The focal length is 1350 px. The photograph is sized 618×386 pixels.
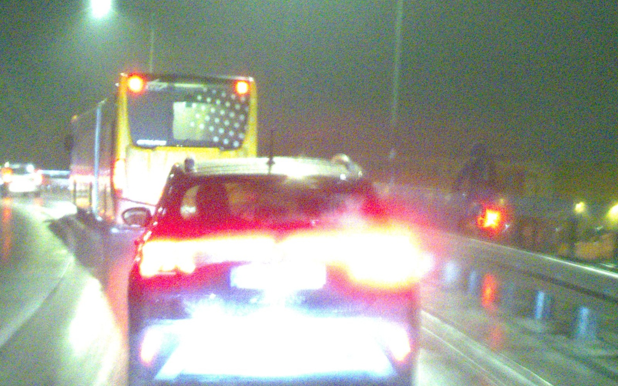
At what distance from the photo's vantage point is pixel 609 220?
18947 millimetres

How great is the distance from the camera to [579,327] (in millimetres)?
11153

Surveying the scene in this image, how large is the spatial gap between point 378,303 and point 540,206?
50.3 feet

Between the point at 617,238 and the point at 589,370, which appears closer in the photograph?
the point at 589,370

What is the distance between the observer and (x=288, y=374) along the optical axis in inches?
276

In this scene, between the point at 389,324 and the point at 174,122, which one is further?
the point at 174,122

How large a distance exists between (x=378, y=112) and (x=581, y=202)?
13396 millimetres

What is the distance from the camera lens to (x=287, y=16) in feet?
23.4

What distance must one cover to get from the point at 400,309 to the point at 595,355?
3391 millimetres

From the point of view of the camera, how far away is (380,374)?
712cm

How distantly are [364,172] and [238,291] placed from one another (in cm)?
98

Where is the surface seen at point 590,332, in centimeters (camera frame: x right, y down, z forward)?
(228, 112, 1094)

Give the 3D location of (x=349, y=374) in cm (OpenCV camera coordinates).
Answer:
(21, 94, 700)

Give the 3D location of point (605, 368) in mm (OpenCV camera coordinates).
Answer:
(2073, 1223, 9453)

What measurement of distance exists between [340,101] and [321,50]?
0.29 meters

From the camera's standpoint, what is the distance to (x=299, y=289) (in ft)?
23.1

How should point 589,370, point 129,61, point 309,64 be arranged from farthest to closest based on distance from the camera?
1. point 129,61
2. point 589,370
3. point 309,64

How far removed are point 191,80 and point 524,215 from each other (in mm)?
6233

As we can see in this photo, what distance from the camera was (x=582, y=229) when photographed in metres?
19.8

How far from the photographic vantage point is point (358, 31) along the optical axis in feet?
23.2

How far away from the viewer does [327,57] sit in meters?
7.17

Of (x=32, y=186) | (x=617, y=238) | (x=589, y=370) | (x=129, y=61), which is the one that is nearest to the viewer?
(x=589, y=370)

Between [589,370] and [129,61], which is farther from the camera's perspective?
[129,61]
